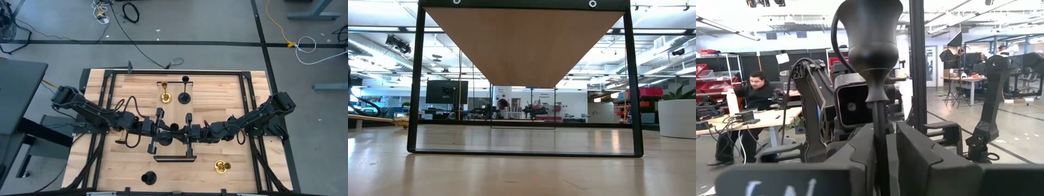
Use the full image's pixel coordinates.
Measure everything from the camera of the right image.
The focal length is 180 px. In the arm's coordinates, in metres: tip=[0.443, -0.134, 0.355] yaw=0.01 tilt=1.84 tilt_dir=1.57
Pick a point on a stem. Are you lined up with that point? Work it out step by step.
Stem: pixel (880, 125)
Spot straight below the gripper: (887, 130)
Offset right in the image ≈ -0.005 m
Offset up in the image ≈ -0.010 m, ignoring height (the point only appears above the landing spot because of the viewpoint)
Image right, in the arm's axes = (cos(yaw), sin(yaw)) = (cos(0.01), sin(0.01)) = (1.000, 0.010)
Image up, in the arm's axes = (-sin(yaw), cos(yaw)) = (-0.010, 1.000)
Move = offset right × image right + offset up × image up = -0.005 × (1.000, 0.010) + (-0.010) × (-0.010, 1.000) = (-0.005, -0.010) m
New position = tip + move = (0.443, -0.134) + (-0.005, -0.010) = (0.438, -0.144) m
Distance to move = √((-0.005)² + (-0.010)²) = 0.011 m
Lined up (within 0.02 m)? 0.011 < 0.02, so yes
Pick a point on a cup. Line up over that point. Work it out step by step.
Cup: pixel (870, 33)
Spot straight below the gripper: (887, 130)
Offset right in the image ≈ -0.009 m
Offset up in the image ≈ -0.005 m, ignoring height (the point only appears above the landing spot because of the viewpoint)
Image right, in the arm's axes = (cos(yaw), sin(yaw)) = (cos(0.01), sin(0.01)) = (1.000, 0.010)
Image up, in the arm's axes = (-sin(yaw), cos(yaw)) = (-0.010, 1.000)
Move = offset right × image right + offset up × image up = -0.009 × (1.000, 0.010) + (-0.005) × (-0.010, 1.000) = (-0.009, -0.005) m
New position = tip + move = (0.443, -0.134) + (-0.009, -0.005) = (0.434, -0.139) m
Distance to move = √((-0.009)² + (-0.005)²) = 0.010 m
Lined up to begin with (within 0.02 m)? 0.010 < 0.02, so yes
